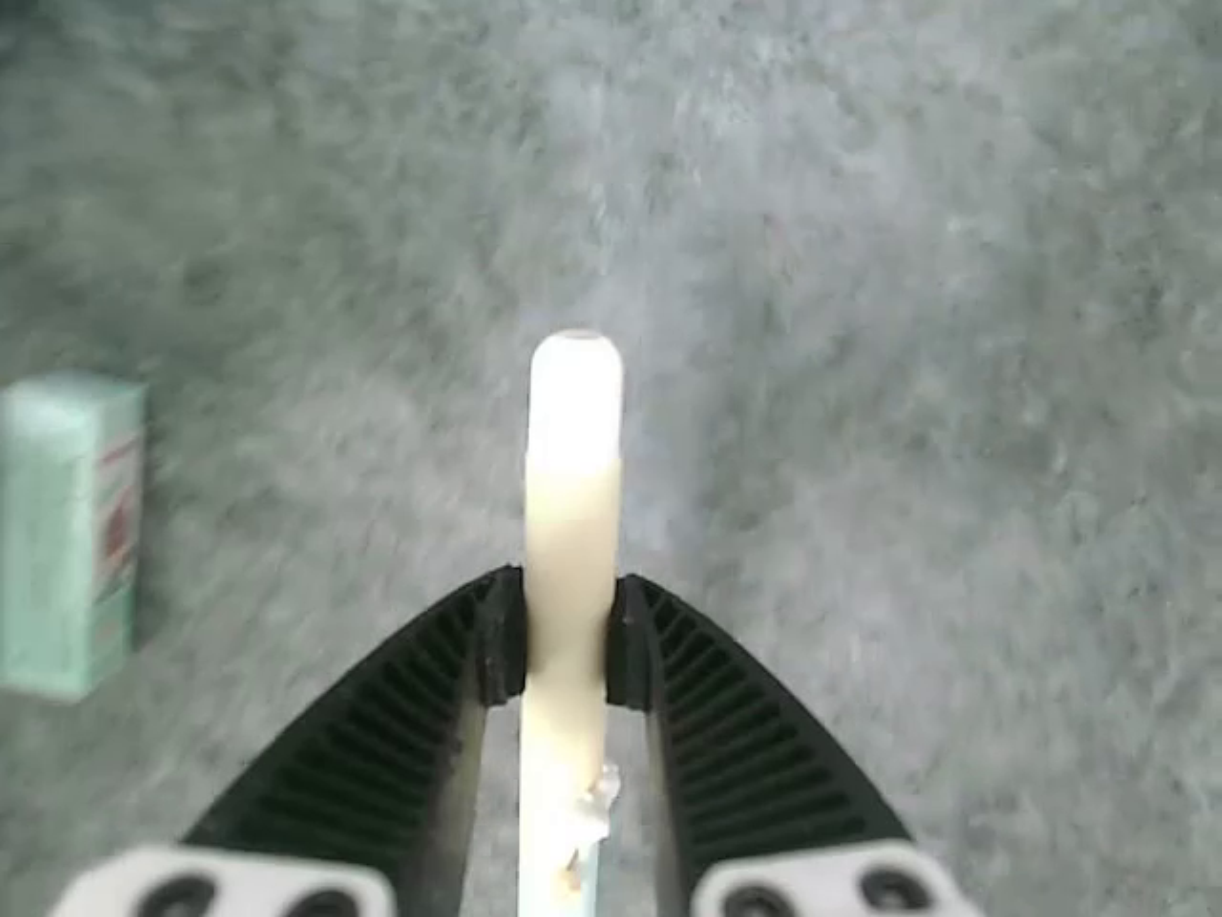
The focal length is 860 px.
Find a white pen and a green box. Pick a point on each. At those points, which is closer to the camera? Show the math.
White pen: at (575, 488), depth: about 11.2 cm
Green box: at (75, 533), depth: about 15.3 cm
Depths: 11.2 < 15.3
Closer: white pen
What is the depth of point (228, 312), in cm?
15.6
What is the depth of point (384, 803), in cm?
8.4
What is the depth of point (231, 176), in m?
0.149
